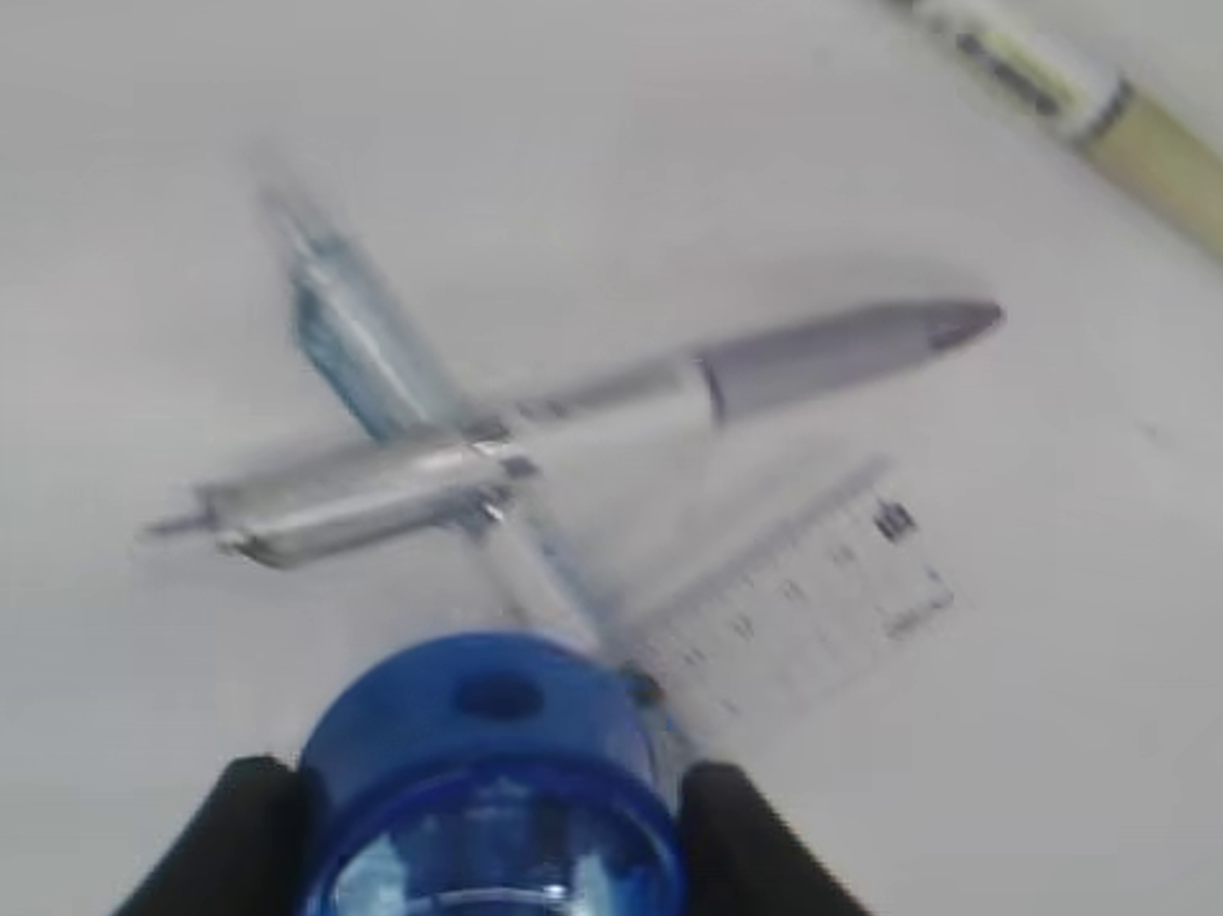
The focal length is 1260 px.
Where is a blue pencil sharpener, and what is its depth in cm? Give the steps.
Location: (493, 901)
Edge pixels: (311, 846), (675, 846)
Size in the image = 675 − 311 = 364 px
Real size ≈ 2.9 cm
Depth = focal length × real size ÷ size in the image = 1260 × 2.9 ÷ 364 = 10.0 cm
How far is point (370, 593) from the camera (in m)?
0.221
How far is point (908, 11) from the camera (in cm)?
20.7
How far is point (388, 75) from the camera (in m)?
0.206
